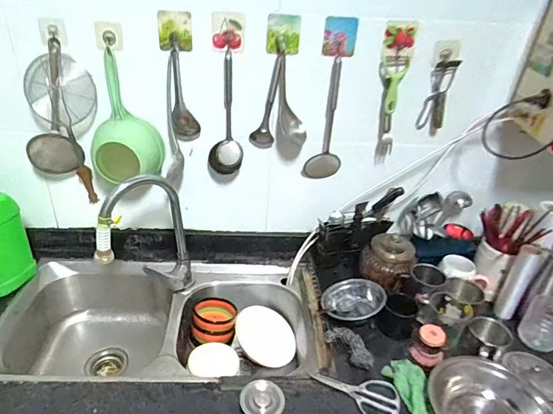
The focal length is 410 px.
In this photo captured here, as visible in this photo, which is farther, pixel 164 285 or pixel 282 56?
pixel 164 285

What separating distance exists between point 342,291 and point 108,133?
67.9cm

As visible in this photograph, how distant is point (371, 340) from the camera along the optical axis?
97.1cm

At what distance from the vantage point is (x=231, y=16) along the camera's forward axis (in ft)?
2.937

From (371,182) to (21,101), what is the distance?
0.904m

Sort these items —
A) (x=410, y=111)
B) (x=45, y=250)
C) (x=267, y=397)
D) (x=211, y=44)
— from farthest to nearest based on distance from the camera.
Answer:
(x=45, y=250), (x=410, y=111), (x=211, y=44), (x=267, y=397)

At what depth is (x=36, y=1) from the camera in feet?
2.794

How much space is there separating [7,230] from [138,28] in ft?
1.839

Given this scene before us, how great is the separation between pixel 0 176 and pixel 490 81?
1.313m

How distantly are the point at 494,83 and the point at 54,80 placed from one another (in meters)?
1.076

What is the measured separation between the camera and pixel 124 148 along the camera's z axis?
935 millimetres

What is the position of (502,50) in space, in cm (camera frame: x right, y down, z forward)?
(55.8, -38.9, 103.6)

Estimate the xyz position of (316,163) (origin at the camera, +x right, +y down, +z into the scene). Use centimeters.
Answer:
(10.3, -11.3, 106.1)

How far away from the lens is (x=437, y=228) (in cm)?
104.1

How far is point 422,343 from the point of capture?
898 millimetres

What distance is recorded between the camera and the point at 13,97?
0.944 m

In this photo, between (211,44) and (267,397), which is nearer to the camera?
(267,397)

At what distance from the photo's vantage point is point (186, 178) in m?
1.094

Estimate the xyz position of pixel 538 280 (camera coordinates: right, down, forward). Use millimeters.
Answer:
(609, 172, 976)

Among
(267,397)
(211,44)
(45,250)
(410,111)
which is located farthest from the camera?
(45,250)

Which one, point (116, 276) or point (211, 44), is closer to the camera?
point (211, 44)

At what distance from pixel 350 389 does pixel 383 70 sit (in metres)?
0.709

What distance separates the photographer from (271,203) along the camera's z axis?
3.723 ft
